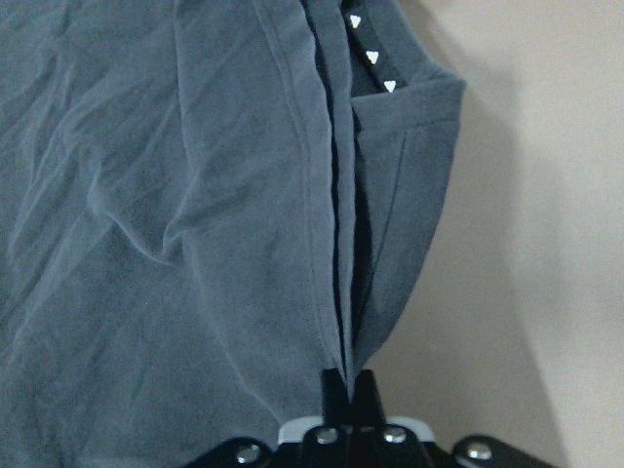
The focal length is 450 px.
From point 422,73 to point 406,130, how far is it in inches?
1.04

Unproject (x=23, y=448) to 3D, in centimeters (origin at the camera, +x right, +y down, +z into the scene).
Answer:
(-15.1, 11.3, 23.4)

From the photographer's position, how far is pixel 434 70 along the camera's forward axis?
181mm

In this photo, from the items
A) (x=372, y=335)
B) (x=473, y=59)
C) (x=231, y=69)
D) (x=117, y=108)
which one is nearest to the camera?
(x=372, y=335)

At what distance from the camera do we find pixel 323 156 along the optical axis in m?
0.19

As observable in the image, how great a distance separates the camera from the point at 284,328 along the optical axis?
0.18 metres

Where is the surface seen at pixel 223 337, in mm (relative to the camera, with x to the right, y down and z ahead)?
(-40, 47, 200)

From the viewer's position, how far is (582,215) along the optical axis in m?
0.18

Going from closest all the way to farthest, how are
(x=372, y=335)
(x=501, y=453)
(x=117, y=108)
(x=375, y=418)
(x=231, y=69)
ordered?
(x=501, y=453) < (x=375, y=418) < (x=372, y=335) < (x=231, y=69) < (x=117, y=108)

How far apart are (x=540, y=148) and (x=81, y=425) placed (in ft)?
0.83

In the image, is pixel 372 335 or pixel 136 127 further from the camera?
pixel 136 127

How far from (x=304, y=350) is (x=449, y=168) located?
92 millimetres

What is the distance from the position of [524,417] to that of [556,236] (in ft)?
0.23

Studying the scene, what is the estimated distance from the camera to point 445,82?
17.6 cm

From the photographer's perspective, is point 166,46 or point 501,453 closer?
point 501,453

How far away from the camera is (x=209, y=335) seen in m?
0.21

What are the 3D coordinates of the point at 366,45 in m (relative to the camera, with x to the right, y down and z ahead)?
(0.023, -0.082, 0.198)

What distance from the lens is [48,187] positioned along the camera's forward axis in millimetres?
270

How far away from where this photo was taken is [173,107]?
247 mm

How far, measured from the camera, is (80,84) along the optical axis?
0.909 ft

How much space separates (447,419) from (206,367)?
10.9cm

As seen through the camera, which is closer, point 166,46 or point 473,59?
point 473,59
